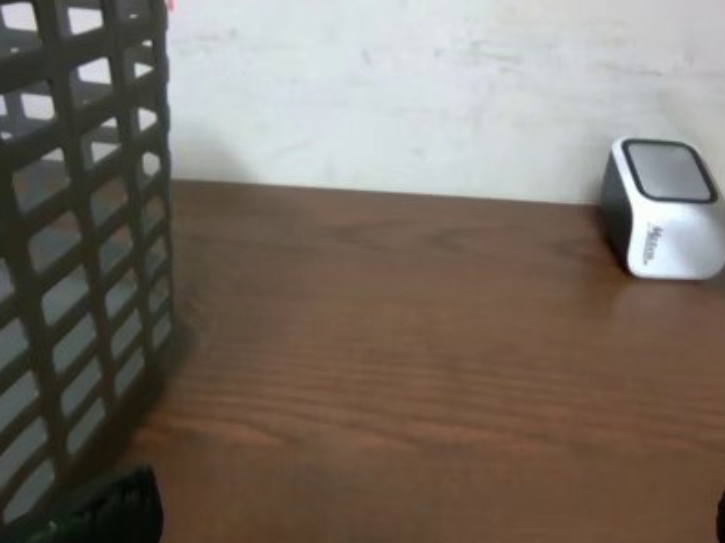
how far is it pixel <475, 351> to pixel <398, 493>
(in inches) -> They're about 5.1 inches apart.
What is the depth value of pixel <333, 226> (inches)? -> 21.8 inches or so.
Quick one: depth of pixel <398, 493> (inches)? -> I'd say 11.6 inches.
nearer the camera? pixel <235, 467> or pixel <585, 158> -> I'd say pixel <235, 467>.
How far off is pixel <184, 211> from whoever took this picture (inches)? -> About 22.5 inches from the camera.
